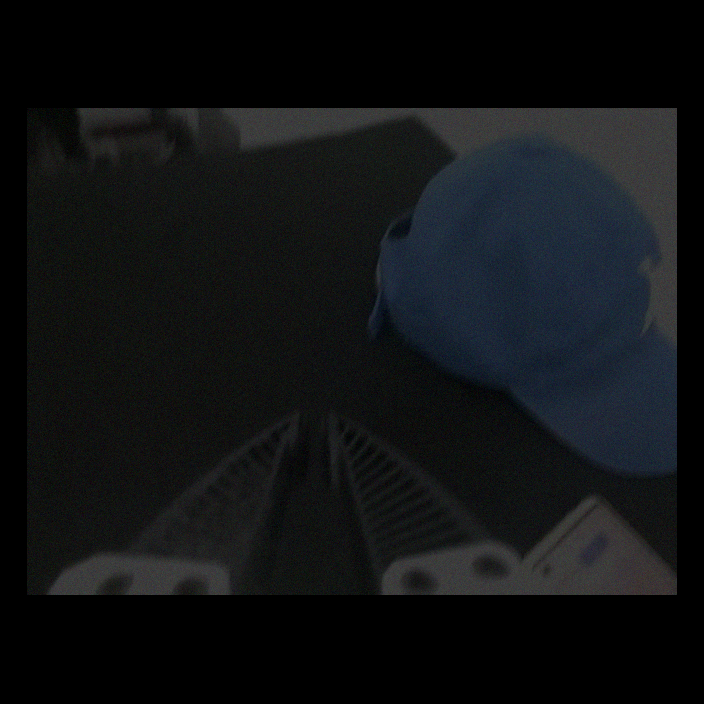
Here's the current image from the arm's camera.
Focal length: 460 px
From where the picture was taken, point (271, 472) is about 0.105m away.
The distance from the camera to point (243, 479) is 0.102m.
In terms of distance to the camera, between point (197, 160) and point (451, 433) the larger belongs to point (197, 160).
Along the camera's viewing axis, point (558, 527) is 0.259m out.
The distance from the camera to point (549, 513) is 0.268m.
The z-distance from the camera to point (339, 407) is 0.282m.
